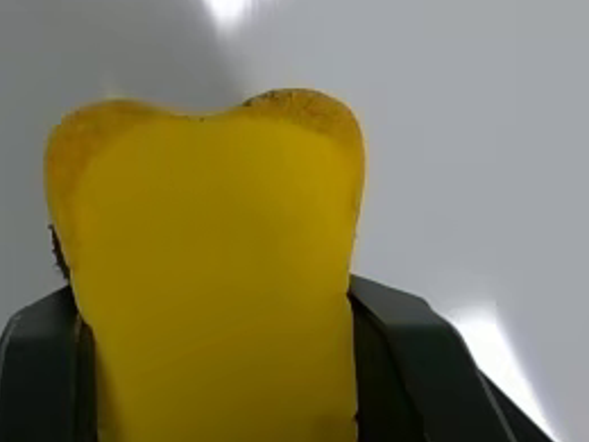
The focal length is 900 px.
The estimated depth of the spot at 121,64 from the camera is 14.7 cm.
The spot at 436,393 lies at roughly 7.5 cm from the camera.
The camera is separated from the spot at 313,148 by 8.8 cm.
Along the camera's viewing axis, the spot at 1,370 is 7.4 cm out.
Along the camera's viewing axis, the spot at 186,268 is 8.2 cm out.
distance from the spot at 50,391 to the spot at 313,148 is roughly 3.4 cm
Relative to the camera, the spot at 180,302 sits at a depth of 8.1 cm.
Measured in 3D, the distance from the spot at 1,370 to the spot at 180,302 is 1.7 cm.
